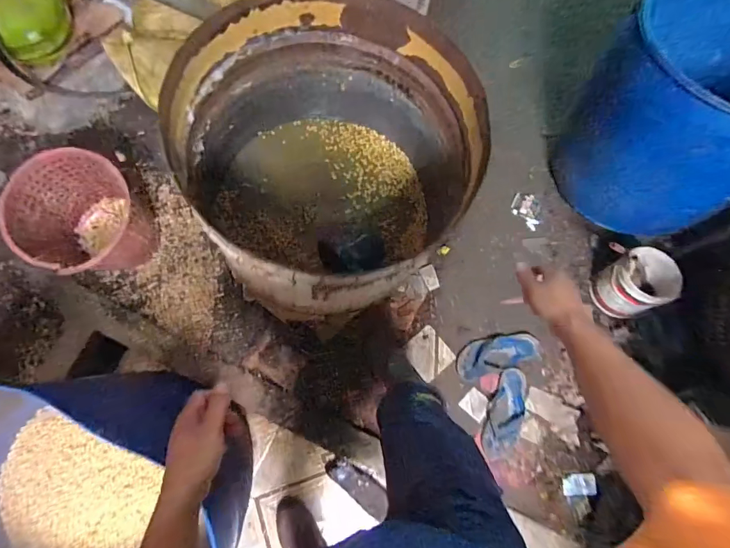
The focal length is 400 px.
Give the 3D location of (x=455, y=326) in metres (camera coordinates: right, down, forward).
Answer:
(0.298, 0.172, 1.324)

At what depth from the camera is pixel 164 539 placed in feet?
1.335

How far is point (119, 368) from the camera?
1198 millimetres

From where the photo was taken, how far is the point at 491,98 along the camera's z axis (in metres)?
1.647

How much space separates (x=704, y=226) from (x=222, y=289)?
5.623 feet

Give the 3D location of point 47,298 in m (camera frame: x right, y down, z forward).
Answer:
(-0.904, 0.068, 1.146)

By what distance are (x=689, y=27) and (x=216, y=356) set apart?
67.18 inches

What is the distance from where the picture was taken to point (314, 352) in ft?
3.902

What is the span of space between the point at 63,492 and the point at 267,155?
3.284ft

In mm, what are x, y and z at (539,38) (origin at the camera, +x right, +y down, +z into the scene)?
(623, -843, 1437)

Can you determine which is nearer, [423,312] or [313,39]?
[313,39]

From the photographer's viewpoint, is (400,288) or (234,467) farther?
(400,288)

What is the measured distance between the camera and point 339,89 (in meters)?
1.053

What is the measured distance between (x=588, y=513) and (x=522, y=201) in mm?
1009

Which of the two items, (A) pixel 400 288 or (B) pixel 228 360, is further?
(A) pixel 400 288

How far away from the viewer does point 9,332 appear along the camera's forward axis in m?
1.119

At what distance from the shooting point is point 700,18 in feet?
3.836

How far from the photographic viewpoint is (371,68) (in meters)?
0.965

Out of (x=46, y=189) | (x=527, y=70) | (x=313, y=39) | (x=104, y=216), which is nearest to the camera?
(x=313, y=39)

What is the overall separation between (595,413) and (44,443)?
1.250 meters

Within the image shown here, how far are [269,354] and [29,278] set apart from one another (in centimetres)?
71.4

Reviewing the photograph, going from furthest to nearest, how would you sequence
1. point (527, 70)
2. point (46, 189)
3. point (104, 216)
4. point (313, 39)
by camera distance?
1. point (527, 70)
2. point (104, 216)
3. point (46, 189)
4. point (313, 39)

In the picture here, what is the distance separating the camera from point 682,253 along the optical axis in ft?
5.221
